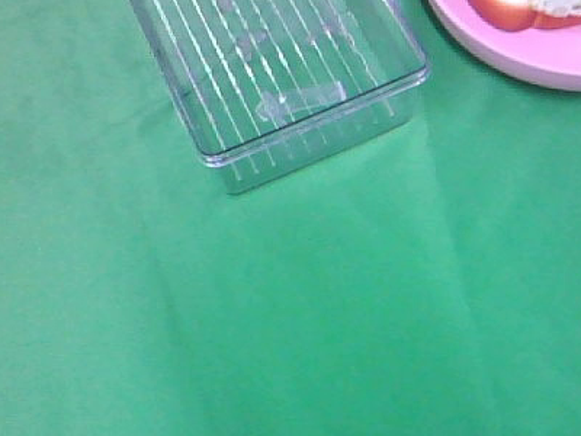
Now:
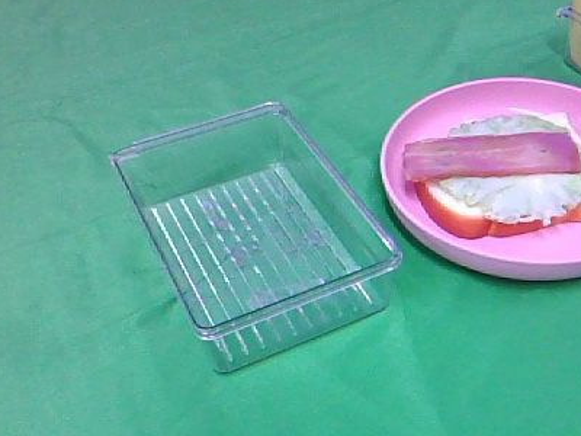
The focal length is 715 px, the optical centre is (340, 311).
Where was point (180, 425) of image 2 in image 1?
[191, 249]
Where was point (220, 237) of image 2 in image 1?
[223, 21]
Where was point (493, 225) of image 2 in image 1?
[538, 17]
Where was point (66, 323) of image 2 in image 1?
[61, 126]
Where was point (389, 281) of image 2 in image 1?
[416, 91]
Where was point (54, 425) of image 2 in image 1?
[62, 244]
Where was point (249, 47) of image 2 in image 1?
out of view
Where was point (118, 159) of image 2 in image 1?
out of view
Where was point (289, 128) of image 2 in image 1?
out of view
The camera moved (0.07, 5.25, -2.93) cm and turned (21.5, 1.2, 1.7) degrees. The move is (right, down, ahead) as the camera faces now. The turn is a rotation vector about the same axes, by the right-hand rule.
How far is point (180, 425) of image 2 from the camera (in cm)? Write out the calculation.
Match in image 1: (191, 249)
Lens distortion: small
Corrected for the turn = (191, 249) rotated by (-21.5, -1.2, -1.7) degrees = (171, 529)
Parallax in y = 529 - 425 = 104 px
Pixels from centre = 529 - 311 = 218 px
Depth = (focal length * move down - pixels from centre * move ahead) / parallax = (715 * 5.25 - 218 * (-2.93)) / 104 = (3753.75 - (-638.74)) / 104 = 4392.49 / 104 = 42.2 cm
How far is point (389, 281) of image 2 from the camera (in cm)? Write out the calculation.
Match in image 1: (416, 91)
Lens distortion: small
Corrected for the turn = (416, 91) rotated by (-21.5, -1.2, -1.7) degrees = (396, 364)
Parallax in y = 364 - 281 = 83 px
Pixels from centre = 364 - 311 = 53 px
Depth = (focal length * move down - pixels from centre * move ahead) / parallax = (715 * 5.25 - 53 * (-2.93)) / 83 = (3753.75 - (-155.29)) / 83 = 3909.04 / 83 = 47.1 cm
